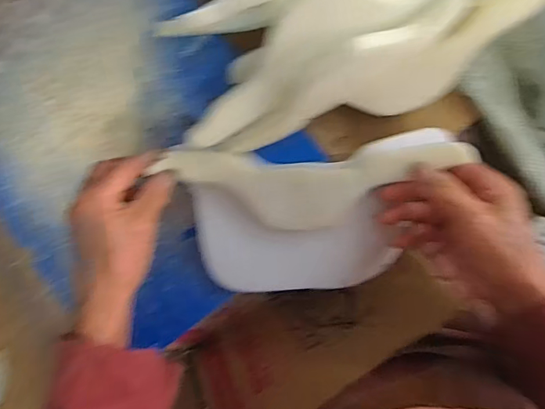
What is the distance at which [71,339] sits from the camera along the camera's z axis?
34.1cm

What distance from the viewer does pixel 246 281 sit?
1.390 ft

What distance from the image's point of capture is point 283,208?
1.316 feet

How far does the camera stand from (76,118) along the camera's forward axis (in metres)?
0.44

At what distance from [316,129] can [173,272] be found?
0.642 feet

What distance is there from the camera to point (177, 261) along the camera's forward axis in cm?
44.3

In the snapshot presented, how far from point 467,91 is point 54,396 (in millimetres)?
411

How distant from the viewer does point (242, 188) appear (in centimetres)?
40.5

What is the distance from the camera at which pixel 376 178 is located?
0.39 meters

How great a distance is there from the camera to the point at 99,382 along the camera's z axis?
32.8 centimetres

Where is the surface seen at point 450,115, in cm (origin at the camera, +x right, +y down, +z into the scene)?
(15.7, -7.9, 40.3)

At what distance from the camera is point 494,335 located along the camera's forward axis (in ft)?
1.31

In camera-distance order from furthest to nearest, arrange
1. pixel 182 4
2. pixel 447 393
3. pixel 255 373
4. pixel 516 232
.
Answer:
pixel 255 373 > pixel 182 4 > pixel 447 393 > pixel 516 232

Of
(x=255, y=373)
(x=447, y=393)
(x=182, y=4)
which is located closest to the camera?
(x=447, y=393)

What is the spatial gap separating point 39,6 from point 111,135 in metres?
0.16

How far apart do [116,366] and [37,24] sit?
341 mm

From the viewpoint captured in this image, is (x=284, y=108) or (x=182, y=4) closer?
(x=284, y=108)

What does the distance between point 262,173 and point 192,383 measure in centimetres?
27.1

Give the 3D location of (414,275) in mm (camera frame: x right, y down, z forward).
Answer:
(144, 72, 465)

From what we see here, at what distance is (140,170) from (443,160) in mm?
254

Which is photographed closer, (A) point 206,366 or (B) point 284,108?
(B) point 284,108

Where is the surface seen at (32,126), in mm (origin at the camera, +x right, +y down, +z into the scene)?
(-246, -80, 454)
